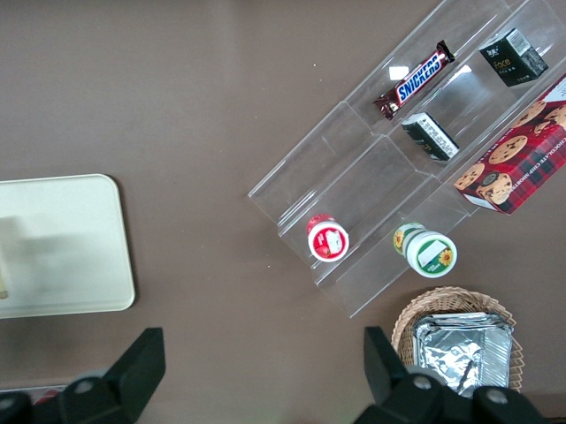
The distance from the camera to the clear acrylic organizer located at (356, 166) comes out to 604 mm.
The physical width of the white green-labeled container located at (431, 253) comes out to 48 mm.
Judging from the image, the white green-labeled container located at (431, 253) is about 78 mm long.
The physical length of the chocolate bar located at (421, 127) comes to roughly 76 mm.
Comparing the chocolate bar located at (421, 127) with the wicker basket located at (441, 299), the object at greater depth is the wicker basket.
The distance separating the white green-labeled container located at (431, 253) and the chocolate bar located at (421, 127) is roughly 170 mm.
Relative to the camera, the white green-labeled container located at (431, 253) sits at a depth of 387 mm.
